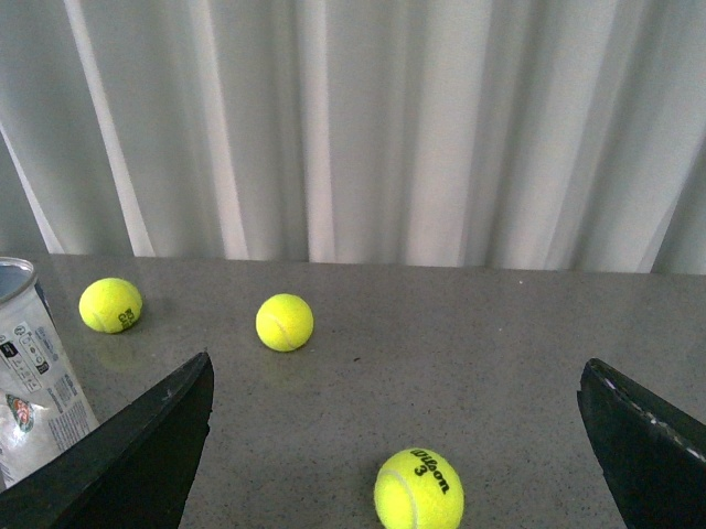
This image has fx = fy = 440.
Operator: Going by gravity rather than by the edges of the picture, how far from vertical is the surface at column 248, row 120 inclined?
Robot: Roughly 4 deg
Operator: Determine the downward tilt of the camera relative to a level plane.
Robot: Roughly 29 deg
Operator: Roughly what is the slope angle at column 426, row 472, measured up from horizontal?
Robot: Roughly 4 deg
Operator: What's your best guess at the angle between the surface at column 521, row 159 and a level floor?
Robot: Roughly 86 deg
